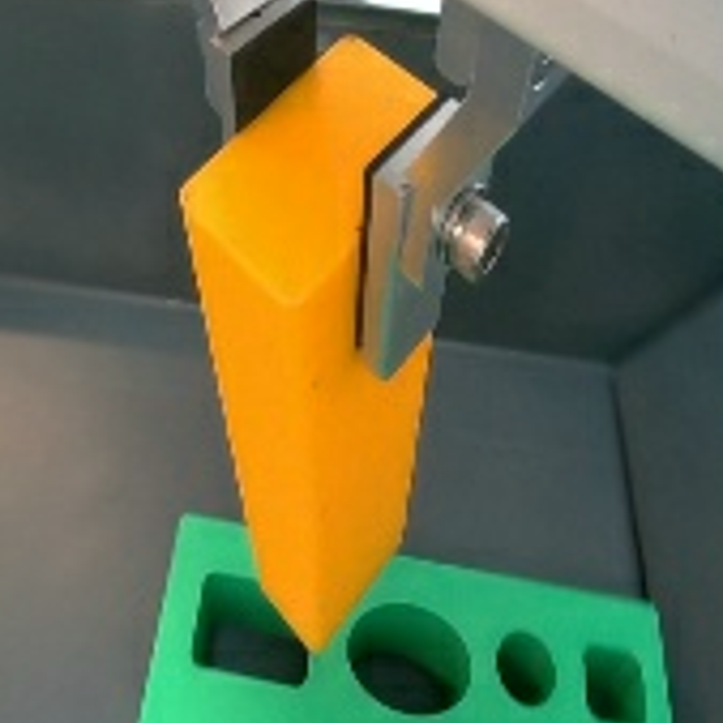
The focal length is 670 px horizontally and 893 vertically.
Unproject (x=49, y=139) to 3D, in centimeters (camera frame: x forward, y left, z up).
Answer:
(38.8, 18.7, 10.1)

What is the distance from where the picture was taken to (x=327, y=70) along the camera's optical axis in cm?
14.1

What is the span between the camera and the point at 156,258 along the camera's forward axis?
42.7 cm

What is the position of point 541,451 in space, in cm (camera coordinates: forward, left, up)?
(42.2, -10.9, -4.2)

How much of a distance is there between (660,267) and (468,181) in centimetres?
33.9

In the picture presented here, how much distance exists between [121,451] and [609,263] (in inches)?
11.98

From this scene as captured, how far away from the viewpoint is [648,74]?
0.075 meters

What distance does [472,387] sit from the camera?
1.438ft

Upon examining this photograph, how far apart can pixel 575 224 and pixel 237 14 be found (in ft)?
1.039

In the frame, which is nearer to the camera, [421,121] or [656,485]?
[421,121]

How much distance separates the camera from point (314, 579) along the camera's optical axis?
198 mm

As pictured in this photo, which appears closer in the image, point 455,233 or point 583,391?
point 455,233

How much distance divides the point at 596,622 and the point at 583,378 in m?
0.160

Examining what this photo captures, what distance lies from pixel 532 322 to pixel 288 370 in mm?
334

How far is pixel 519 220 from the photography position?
1.340 feet

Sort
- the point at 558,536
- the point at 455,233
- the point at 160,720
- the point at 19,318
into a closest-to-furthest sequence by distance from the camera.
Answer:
the point at 455,233, the point at 160,720, the point at 558,536, the point at 19,318

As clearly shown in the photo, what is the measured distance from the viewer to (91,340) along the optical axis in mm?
421

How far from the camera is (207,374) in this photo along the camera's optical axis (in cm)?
41.9

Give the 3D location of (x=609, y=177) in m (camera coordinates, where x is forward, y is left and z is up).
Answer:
(0.391, -0.137, 0.076)

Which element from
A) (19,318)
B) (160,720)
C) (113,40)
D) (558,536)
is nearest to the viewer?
(160,720)

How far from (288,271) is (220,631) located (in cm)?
25.4

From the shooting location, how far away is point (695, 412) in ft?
1.313

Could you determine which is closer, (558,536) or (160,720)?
(160,720)
